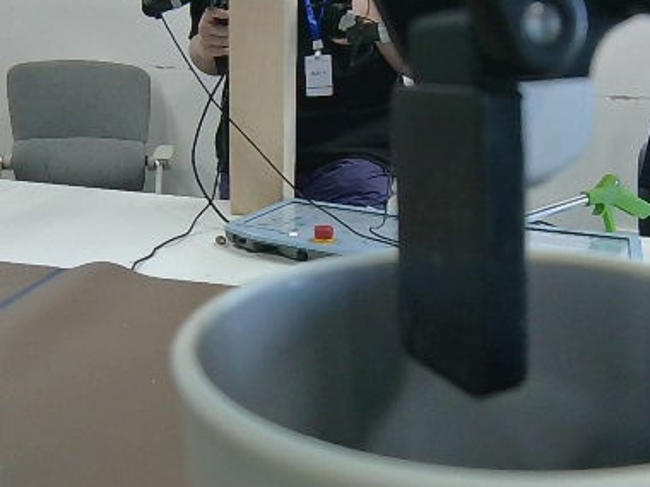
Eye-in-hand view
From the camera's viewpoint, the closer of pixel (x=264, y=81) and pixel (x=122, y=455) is pixel (x=122, y=455).
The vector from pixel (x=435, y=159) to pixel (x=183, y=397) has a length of 0.055 metres.
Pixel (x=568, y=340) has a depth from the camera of 0.139 metres.
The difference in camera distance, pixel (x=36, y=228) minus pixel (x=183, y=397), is 1.175 metres.
